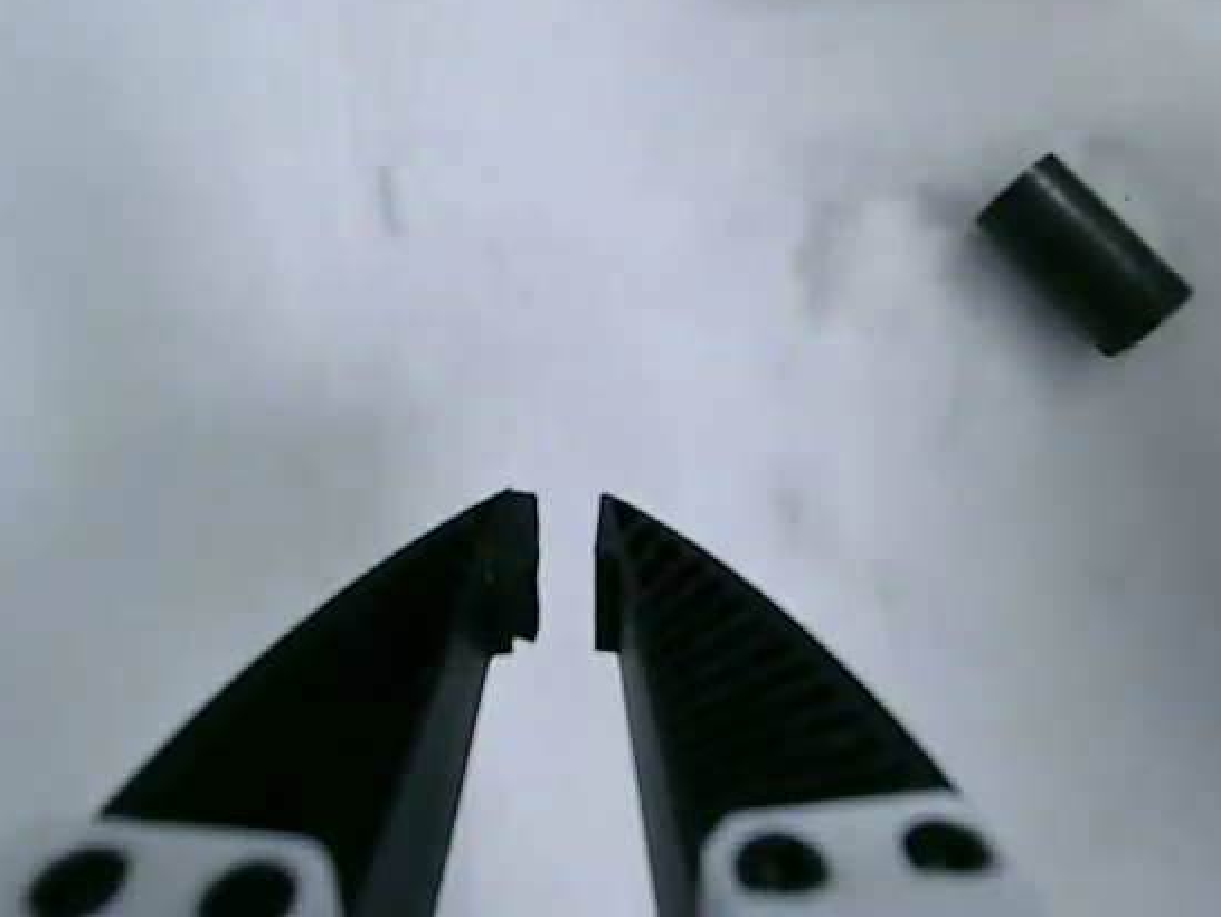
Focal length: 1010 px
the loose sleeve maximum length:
3.4 centimetres
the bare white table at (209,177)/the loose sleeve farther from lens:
the bare white table
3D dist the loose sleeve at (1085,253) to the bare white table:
18.0 centimetres
